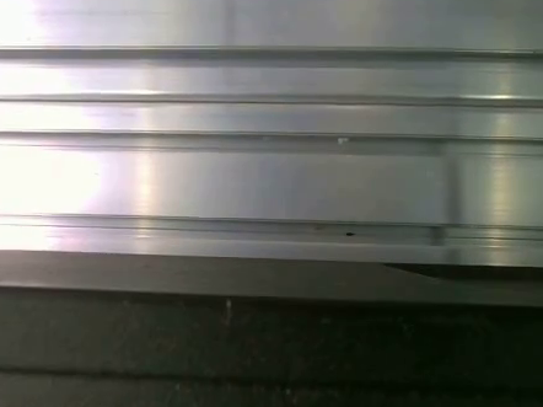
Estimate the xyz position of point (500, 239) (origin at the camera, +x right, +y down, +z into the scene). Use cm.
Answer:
(11.1, 1.7, 23.0)

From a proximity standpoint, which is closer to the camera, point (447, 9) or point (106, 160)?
point (447, 9)

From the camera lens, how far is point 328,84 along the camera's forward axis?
233 mm

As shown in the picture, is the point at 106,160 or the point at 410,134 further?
the point at 106,160

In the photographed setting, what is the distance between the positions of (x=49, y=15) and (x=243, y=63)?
0.322 ft

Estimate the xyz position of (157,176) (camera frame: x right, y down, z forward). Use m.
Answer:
(-0.056, -0.013, 0.247)

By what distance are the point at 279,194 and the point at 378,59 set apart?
0.260ft

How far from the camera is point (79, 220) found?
0.823 ft

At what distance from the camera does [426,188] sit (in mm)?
234

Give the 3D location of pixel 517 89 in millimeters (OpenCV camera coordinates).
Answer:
(115, -53, 223)

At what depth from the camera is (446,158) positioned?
9.14 inches

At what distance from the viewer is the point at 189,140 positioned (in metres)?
0.24

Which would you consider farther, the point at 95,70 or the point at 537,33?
the point at 95,70

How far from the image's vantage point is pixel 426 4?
225 millimetres

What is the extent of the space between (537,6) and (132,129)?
0.656 ft

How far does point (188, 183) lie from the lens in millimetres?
245

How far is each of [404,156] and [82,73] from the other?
0.16 meters

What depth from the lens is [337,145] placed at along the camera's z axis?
23.7cm

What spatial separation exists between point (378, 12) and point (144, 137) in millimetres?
127

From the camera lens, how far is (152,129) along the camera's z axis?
244 millimetres

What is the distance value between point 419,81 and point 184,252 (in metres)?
0.14
